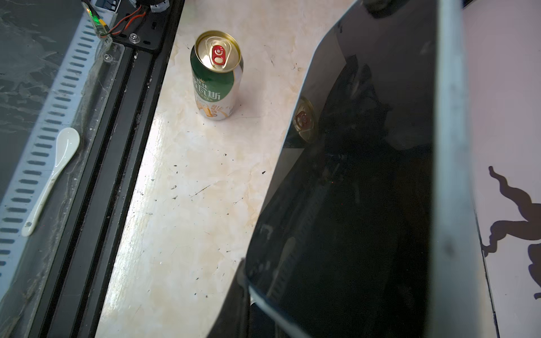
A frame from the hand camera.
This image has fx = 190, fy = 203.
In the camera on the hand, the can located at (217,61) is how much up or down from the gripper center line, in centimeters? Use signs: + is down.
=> -8.8
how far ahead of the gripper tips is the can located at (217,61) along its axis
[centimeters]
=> 18.5
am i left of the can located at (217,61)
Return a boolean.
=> False
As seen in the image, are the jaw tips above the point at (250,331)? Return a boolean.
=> True
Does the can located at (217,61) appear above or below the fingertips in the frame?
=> Above
